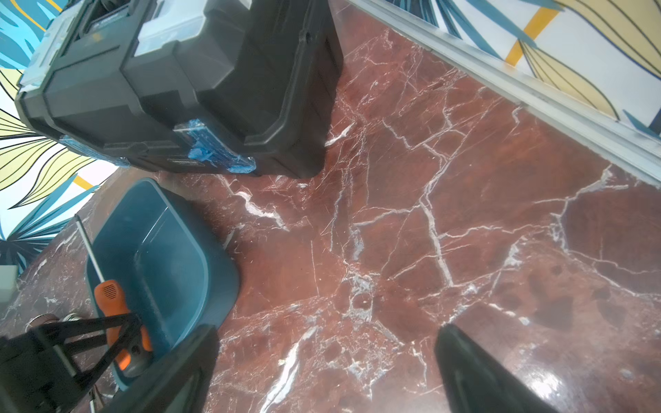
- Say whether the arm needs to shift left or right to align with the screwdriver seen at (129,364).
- From what I can see, left.
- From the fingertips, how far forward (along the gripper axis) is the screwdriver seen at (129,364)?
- About 0.084 m.
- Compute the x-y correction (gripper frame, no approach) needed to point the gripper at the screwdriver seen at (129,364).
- Go 0.208 m to the left and 0.164 m down.
